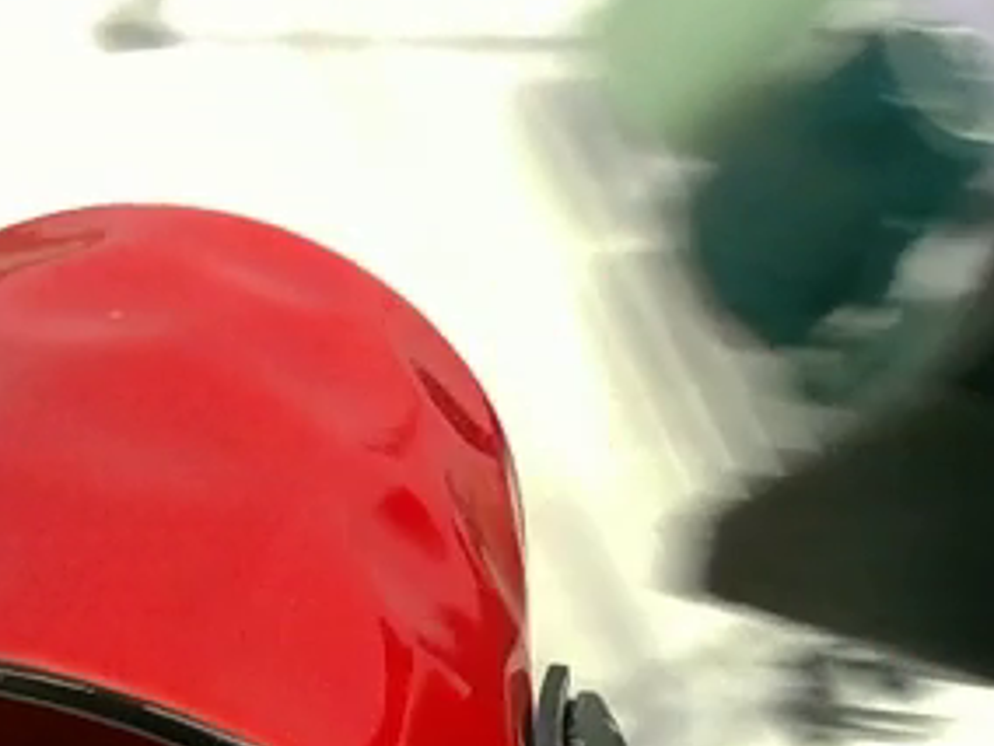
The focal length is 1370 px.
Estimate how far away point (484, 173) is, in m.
0.541
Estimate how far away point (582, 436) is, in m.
0.513
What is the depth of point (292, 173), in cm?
48.7
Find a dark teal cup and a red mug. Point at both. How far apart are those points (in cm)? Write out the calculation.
Dark teal cup: pixel (869, 155), depth ≈ 44.9 cm
Red mug: pixel (106, 586), depth ≈ 9.0 cm
Offset in the image plane ≈ 18.8 cm
Depth offset = 44.9 - 9.0 = 35.9 cm
Total distance = √(offset in the image plane² + depth offset²) = √(18.8² + 35.9²) = 40.5 cm
